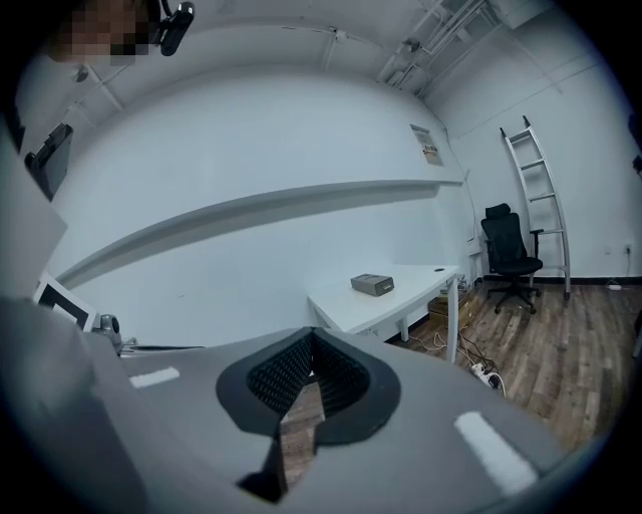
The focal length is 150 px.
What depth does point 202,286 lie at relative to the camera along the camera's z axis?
922 millimetres

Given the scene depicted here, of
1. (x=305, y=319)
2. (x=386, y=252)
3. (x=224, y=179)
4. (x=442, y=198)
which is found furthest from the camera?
(x=442, y=198)

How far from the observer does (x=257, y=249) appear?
3.394 feet

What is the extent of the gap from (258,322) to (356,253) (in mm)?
931

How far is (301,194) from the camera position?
3.594ft

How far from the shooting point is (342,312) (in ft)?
2.168

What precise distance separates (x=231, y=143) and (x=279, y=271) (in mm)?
1011

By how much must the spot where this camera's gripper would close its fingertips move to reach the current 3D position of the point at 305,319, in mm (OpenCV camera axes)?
(-80, 456, 986)

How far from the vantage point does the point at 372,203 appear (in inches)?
51.17

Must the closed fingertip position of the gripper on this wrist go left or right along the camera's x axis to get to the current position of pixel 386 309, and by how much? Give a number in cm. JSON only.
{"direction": "right", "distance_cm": 29.2}

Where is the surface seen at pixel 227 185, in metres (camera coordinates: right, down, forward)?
(-0.582, -0.437, 0.857)

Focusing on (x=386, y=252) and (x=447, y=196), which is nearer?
(x=386, y=252)

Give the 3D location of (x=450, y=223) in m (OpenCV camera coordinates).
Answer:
(1.666, -0.362, 1.514)

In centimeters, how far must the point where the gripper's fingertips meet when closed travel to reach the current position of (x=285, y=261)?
99.7

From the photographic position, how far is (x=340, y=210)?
1.213 meters

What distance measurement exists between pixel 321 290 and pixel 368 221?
0.717 meters

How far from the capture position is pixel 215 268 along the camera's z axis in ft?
3.131

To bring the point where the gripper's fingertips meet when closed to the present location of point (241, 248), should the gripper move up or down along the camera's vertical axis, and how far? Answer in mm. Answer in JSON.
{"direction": "up", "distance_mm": 81}

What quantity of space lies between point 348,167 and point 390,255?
0.850 m

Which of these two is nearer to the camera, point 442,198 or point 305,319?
point 305,319

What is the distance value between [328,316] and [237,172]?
103.5cm

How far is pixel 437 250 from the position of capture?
1513 millimetres

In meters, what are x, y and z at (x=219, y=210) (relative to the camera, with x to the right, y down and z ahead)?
(-0.684, -0.295, 0.939)

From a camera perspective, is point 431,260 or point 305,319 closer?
point 305,319

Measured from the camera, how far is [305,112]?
3.356 ft

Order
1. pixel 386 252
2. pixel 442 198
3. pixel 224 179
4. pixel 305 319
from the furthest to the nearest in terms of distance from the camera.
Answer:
1. pixel 442 198
2. pixel 386 252
3. pixel 305 319
4. pixel 224 179

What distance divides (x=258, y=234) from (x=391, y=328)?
4.784 ft
